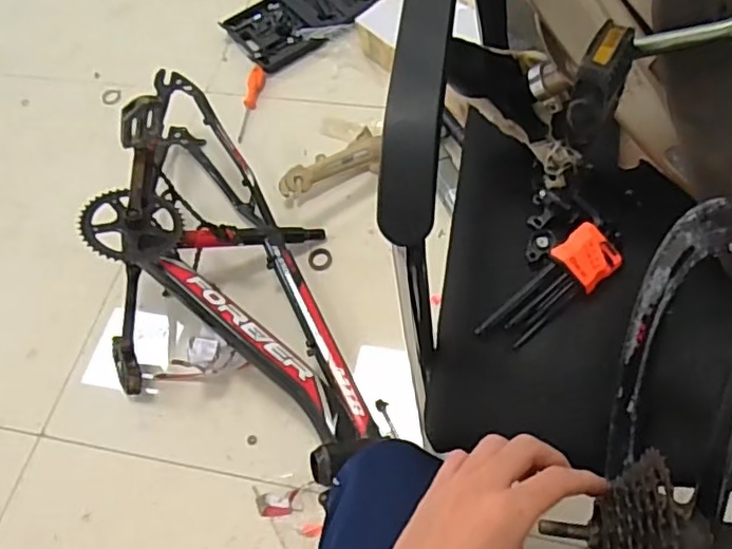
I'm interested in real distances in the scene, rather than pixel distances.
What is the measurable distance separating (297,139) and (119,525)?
0.794 m

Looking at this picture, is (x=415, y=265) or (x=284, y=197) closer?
(x=415, y=265)

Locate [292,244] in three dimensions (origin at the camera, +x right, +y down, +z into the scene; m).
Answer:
(-0.135, -0.056, 1.193)

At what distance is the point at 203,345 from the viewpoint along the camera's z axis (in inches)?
41.85

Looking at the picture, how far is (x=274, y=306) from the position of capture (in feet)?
3.798

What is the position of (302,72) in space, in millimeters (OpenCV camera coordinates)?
(-142, -458, 1460)

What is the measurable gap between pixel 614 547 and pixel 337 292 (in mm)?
872

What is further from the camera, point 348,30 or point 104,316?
point 348,30

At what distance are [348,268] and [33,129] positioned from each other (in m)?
0.790

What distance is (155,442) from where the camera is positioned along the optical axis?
3.567 ft

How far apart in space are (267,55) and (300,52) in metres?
0.075

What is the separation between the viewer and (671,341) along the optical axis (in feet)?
1.765

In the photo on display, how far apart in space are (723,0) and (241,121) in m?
1.106

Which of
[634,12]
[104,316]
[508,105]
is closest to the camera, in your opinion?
[634,12]

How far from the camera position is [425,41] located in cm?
51.1

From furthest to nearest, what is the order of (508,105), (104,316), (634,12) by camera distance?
1. (104,316)
2. (508,105)
3. (634,12)

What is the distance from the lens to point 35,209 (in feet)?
4.512

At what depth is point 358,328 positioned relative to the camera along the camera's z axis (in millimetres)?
1191

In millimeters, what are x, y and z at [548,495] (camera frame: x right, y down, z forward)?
(100, 120, 343)

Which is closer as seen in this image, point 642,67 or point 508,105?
point 642,67

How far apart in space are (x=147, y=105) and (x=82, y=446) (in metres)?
0.582

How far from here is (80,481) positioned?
108.0 cm

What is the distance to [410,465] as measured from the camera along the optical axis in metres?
0.537
